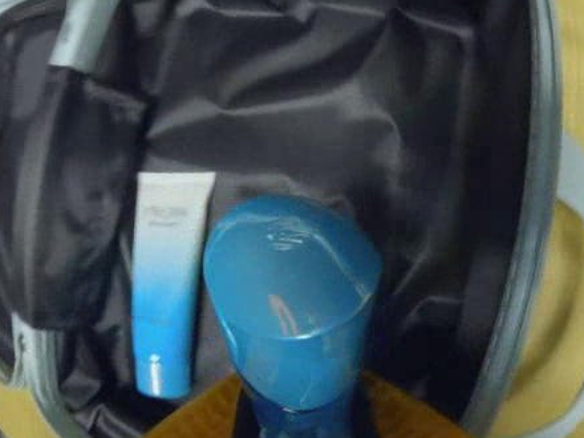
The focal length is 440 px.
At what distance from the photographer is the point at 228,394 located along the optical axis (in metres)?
0.12

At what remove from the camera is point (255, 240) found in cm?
8.4

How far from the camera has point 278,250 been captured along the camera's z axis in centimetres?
8.2

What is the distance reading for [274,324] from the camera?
0.08 metres

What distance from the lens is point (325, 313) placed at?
3.03 inches

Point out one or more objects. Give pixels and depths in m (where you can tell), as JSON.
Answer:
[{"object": "blue bottle", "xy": [292, 304], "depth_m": 0.078}, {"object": "tube", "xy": [167, 284]}]

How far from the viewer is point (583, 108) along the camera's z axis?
0.21 meters
